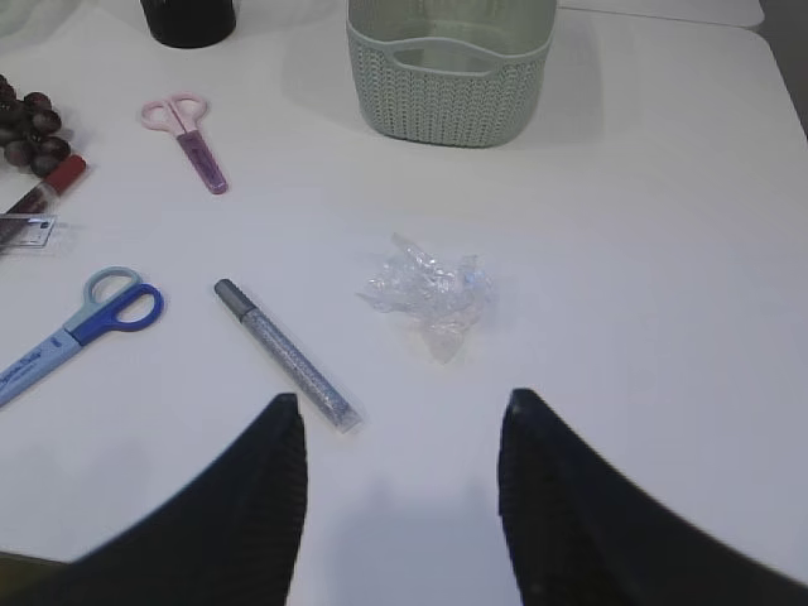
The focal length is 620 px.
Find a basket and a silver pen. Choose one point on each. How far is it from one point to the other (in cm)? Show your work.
Basket: at (447, 70), depth ≈ 45.0 cm
Silver pen: at (323, 394), depth ≈ 35.3 cm
Offset in the image plane ≈ 23.0 cm
Depth offset = 45.0 - 35.3 = 9.7 cm
Distance = sqrt(offset in the image plane^2 + depth offset^2) = sqrt(23.0^2 + 9.7^2) = 25.0 cm
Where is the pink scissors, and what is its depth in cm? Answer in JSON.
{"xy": [164, 114], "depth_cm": 51.2}
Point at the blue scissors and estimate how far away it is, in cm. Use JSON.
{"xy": [96, 318], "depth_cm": 38.4}
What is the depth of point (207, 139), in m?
0.497
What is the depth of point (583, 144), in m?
0.507
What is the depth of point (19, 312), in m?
0.391
